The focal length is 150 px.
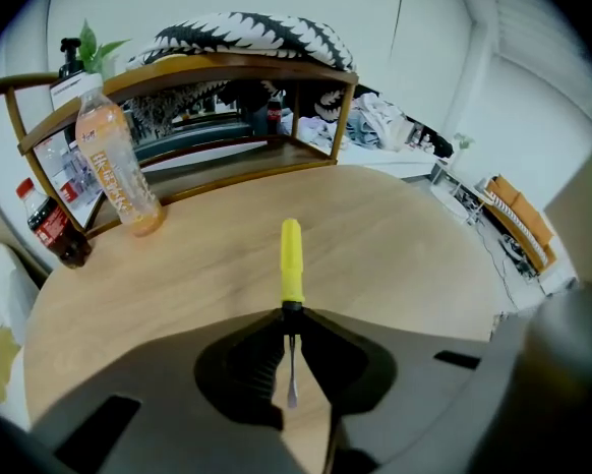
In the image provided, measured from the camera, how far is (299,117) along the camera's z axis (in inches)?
19.25

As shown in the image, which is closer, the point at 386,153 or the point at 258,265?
the point at 258,265

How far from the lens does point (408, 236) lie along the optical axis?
0.795ft

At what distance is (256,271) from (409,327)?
19.2cm

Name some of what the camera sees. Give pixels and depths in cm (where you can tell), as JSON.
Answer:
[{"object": "orange drink bottle", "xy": [116, 163]}, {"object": "round wooden table", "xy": [404, 249], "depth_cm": 22.0}, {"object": "dark cola bottle", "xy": [55, 226]}, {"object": "screwdriver", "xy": [291, 260]}, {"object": "wooden shelf rack", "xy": [223, 67]}]

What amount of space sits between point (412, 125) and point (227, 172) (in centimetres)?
125.4

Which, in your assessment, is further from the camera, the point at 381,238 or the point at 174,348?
the point at 381,238

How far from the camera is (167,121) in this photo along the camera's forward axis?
0.979 ft

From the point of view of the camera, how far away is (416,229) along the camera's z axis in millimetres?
260

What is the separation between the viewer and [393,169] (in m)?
1.142

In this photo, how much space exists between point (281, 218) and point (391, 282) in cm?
18.0

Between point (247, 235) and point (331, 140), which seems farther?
point (331, 140)

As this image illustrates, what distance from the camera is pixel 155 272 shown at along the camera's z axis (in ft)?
0.489

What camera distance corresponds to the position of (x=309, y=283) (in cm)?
17.0

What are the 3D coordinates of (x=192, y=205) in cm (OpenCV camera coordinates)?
(-17.7, -5.3, 23.2)

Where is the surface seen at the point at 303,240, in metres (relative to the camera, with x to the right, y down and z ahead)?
(0.010, 0.005, 0.210)

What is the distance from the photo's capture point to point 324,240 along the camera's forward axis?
0.702 ft

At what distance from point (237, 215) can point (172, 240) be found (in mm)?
103
